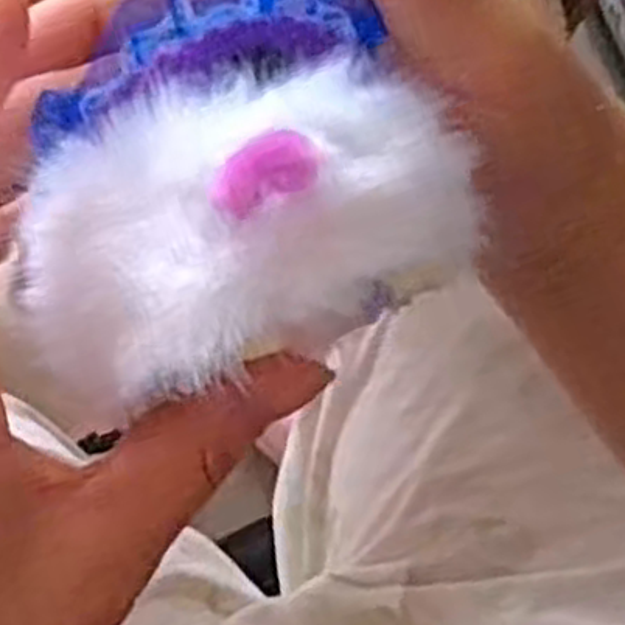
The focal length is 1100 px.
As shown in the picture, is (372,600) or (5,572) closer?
(5,572)

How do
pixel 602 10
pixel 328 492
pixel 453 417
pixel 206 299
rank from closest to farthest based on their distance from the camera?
pixel 206 299 < pixel 453 417 < pixel 328 492 < pixel 602 10

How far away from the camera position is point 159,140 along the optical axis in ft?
0.605

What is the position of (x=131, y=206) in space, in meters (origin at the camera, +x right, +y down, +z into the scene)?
(-0.031, -0.018, 0.184)

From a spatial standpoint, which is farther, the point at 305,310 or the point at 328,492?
the point at 328,492

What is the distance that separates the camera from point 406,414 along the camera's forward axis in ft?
1.695

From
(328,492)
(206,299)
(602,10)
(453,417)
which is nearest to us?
(206,299)

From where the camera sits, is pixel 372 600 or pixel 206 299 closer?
pixel 206 299

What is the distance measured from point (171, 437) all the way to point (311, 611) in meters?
0.298

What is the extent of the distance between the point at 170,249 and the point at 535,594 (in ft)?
1.046

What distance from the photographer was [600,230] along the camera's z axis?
0.862ft

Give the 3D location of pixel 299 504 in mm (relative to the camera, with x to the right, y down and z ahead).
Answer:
(-7, 96, 559)

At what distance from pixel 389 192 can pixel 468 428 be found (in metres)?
0.302

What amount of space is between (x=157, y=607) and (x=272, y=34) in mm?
358

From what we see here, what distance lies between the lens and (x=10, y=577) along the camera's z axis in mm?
198

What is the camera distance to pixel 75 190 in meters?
0.190

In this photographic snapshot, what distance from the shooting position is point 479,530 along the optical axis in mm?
466

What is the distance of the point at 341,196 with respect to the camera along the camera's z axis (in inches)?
7.18

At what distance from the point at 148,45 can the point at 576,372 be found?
0.510ft

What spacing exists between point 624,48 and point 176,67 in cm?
92.9

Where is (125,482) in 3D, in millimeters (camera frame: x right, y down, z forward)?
(-35, 32, 207)

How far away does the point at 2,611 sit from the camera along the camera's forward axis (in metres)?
0.199

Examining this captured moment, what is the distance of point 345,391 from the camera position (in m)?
0.531
